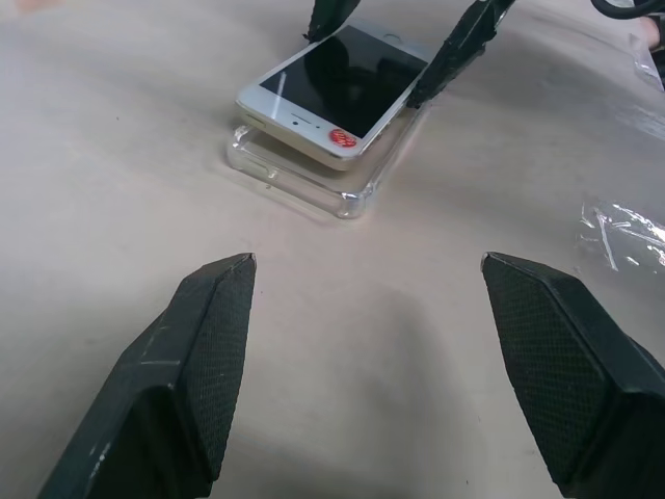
distance the spot at pixel (572, 120) to the spot at pixel (175, 307) (millimeters):
246
the spot at pixel (344, 216) distance from lens (millimeters):
145
which farther the spot at pixel (278, 96) vs the spot at pixel (175, 307):
spot at pixel (278, 96)
distance from the spot at pixel (398, 375) to the spot at pixel (298, 430) (millimeters):
30
less depth (the spot at pixel (572, 120) vs the spot at pixel (298, 430)):
spot at pixel (298, 430)
